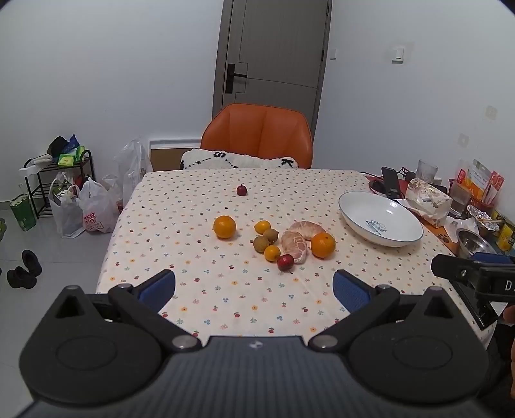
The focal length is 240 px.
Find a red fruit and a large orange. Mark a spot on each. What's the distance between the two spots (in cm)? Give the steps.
Red fruit: pixel (285, 261), depth ≈ 34.1 cm
Large orange: pixel (322, 243), depth ≈ 36.9 cm
Gap in the image plane ≈ 6.7 cm
Depth gap = 36.9 − 34.1 = 2.8 cm
Distance = √(gap in the image plane² + depth gap²) = √(6.7² + 2.8²) = 7.3 cm
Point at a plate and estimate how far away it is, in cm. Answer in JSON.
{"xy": [374, 216], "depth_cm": 51.3}
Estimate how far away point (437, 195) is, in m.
0.51
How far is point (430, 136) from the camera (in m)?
0.88
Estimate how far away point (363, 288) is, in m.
0.11
